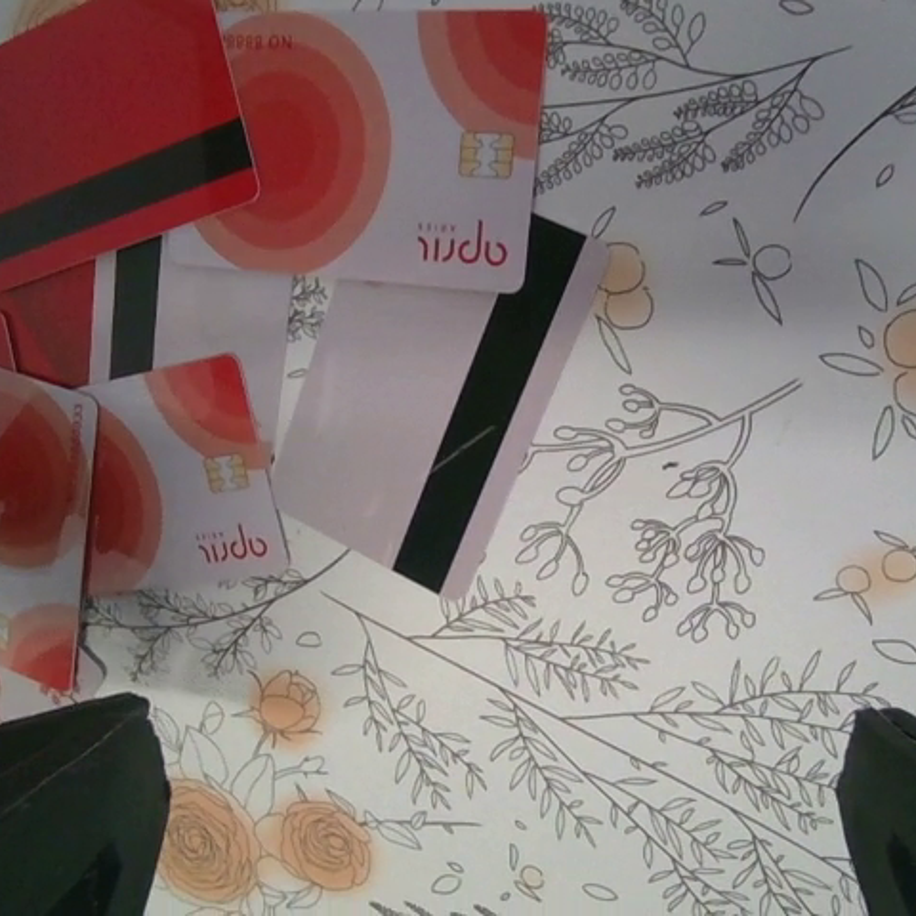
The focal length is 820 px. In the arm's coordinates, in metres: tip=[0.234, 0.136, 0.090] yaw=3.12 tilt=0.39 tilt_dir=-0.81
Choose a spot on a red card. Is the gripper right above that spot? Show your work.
Red card: at (94, 144)
Spot straight below the gripper: (627, 559)
Gap right in the picture ≈ -0.124 m
Gap up in the picture ≈ 0.094 m
Picture right, in the arm's axes = (cos(yaw), sin(yaw)) = (cos(3.12), sin(3.12)) = (-1.000, 0.022)
Picture up, in the arm's axes = (-sin(yaw), cos(yaw)) = (-0.022, -1.000)
Move = gap right × picture right + gap up × picture up = -0.124 × (-1.000, 0.022) + 0.094 × (-0.022, -1.000) = (0.122, -0.097) m
Target = tip + move = (0.234, 0.136) + (0.122, -0.097) = (0.356, 0.039) m
Length of the move = √(0.122² + (-0.097)²) = 0.156 m
Lined up (within 0.02 m)? 0.156 ≥ 0.02, so no
